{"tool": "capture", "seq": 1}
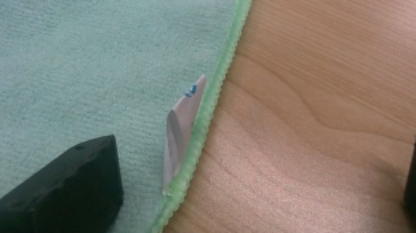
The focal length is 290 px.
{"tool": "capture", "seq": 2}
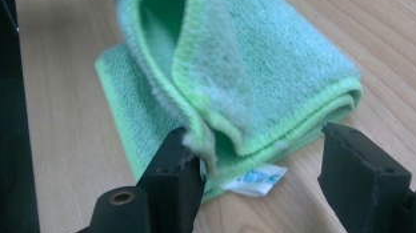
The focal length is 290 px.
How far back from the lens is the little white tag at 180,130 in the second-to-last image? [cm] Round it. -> 9
